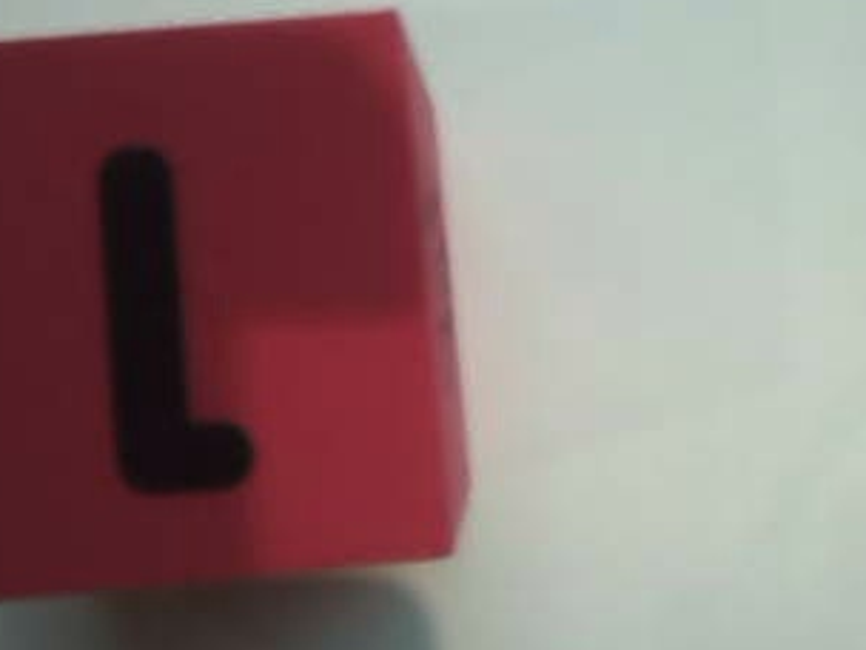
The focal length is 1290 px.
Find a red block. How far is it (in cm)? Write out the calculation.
Pixel: (158, 309)
Edge pixels: (132, 31), (181, 579)
Apparent size = sqrt((181 - 132)**2 + (579 - 31)**2) = 550 px
True size ~ 4.9 cm
Depth = focal length * true size / apparent size = 1290 * 4.9 / 550 = 11.5 cm
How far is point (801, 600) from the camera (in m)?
0.163
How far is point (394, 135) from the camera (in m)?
0.116
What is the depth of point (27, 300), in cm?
11.5
